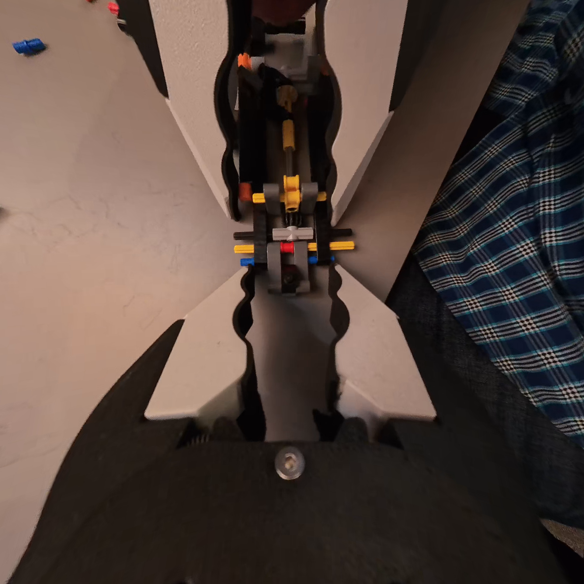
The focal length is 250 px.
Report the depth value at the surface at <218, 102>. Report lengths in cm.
9.7 cm
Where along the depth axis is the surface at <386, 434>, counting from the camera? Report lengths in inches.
2.4 in
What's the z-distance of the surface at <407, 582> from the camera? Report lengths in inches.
1.4 in
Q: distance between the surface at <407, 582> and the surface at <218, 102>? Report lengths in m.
0.140 m
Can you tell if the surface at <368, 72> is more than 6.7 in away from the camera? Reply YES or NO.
NO
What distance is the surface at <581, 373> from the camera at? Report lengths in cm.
13.5 cm
